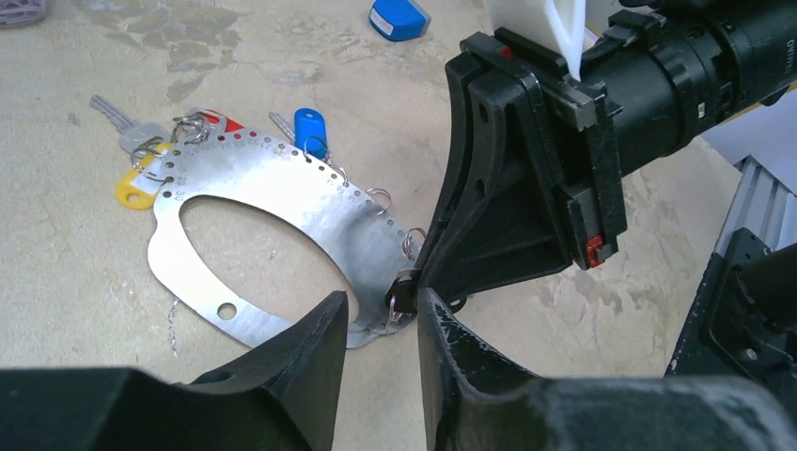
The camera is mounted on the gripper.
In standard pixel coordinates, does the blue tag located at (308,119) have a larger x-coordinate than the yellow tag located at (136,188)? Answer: Yes.
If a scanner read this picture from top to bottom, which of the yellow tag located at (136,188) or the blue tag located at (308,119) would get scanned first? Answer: The blue tag.
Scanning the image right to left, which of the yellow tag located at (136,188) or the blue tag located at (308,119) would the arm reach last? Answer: The yellow tag.
